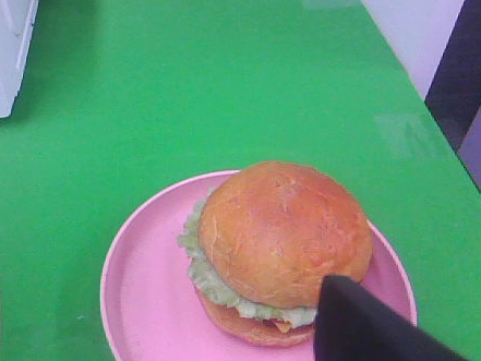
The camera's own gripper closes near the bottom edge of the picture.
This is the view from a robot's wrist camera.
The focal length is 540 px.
Q: How much space is there between your fingertips and the burger at column 283, row 241?
A: approx. 19.6 cm
Q: Figure out the distance from the fingertips to the pink plate at column 153, row 329.
A: approx. 27.2 cm
